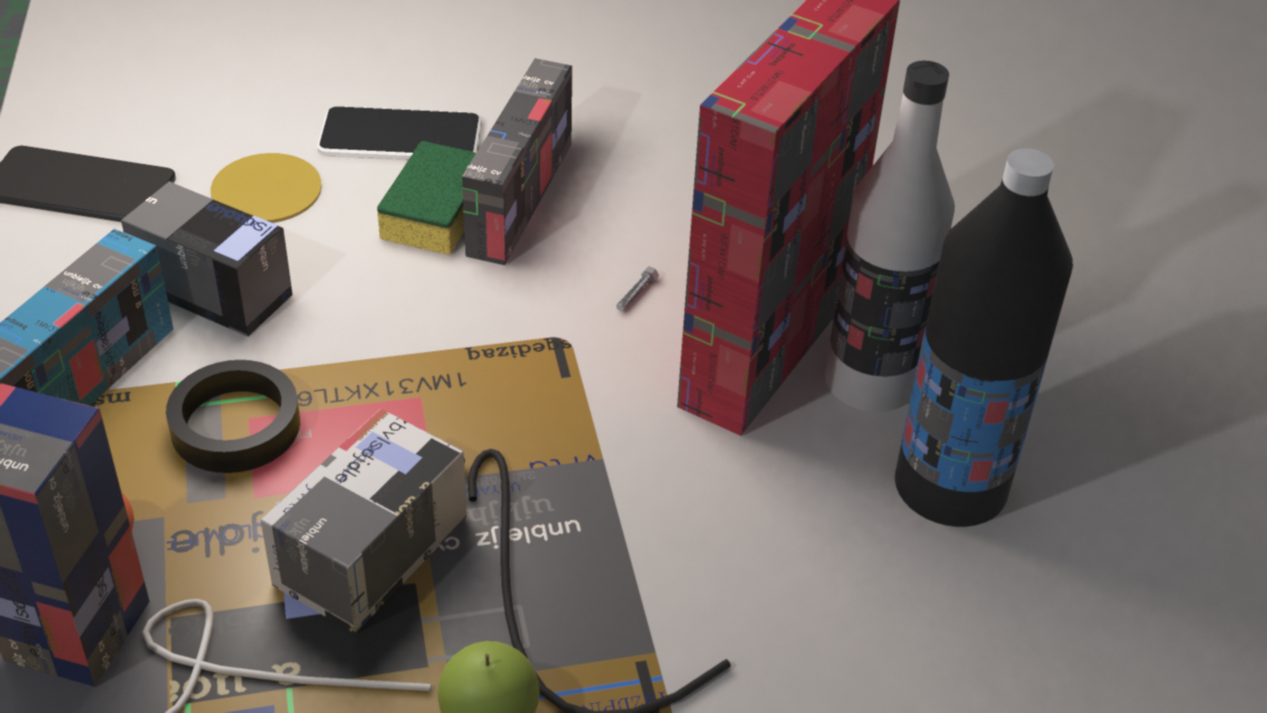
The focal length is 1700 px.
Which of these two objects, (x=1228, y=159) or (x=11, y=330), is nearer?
(x=11, y=330)

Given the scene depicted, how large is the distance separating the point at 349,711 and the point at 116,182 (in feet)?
2.032

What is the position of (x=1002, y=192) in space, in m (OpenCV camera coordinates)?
(0.241, -0.108, 1.114)

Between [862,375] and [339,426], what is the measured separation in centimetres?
41.4

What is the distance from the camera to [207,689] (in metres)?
1.156

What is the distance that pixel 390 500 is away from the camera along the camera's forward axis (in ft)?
3.896

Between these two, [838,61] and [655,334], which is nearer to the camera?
[838,61]

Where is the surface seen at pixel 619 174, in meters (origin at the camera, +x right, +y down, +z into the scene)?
(-0.013, -0.170, 1.583)

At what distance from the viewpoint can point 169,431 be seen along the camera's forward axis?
4.288ft

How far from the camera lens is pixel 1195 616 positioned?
4.041 ft

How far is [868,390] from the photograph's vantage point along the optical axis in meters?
1.355

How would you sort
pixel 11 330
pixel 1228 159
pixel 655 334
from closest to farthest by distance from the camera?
pixel 11 330 < pixel 655 334 < pixel 1228 159

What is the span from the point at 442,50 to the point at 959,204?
1.783 ft

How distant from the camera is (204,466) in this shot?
1.296m

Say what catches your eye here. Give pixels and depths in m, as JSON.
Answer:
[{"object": "box", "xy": [62, 540], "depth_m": 1.064}]

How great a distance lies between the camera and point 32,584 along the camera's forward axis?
1.088 metres

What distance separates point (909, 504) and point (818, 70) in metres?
0.339

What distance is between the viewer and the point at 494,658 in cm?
110.8
